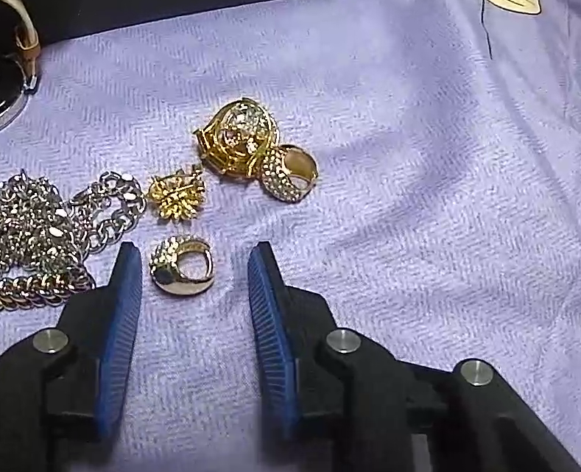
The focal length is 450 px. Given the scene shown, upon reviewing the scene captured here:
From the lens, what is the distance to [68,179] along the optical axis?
13.2 cm

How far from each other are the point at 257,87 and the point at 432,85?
6.9cm

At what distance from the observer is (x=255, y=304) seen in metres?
0.12

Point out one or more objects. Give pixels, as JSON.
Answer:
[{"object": "domed gold ring", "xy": [183, 271]}]

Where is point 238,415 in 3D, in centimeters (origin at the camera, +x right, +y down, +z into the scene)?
(-1.1, 4.6, 11.0)

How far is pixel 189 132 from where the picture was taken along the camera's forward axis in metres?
0.15

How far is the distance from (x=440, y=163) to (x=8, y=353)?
0.14 metres

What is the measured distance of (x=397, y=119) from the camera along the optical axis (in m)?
0.16

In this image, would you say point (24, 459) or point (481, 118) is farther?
point (481, 118)

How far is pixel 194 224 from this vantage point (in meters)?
0.13

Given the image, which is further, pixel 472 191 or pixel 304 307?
pixel 472 191

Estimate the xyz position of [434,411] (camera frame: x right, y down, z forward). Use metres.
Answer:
(0.028, 0.034, 0.078)

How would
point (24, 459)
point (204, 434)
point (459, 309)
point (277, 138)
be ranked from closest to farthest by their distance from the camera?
point (24, 459)
point (204, 434)
point (459, 309)
point (277, 138)

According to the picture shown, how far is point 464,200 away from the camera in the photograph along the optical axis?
143 millimetres

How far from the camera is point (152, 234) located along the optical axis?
129mm

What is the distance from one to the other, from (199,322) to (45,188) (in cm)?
6.4

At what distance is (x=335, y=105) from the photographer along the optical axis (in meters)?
0.16

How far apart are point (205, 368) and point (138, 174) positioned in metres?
0.07
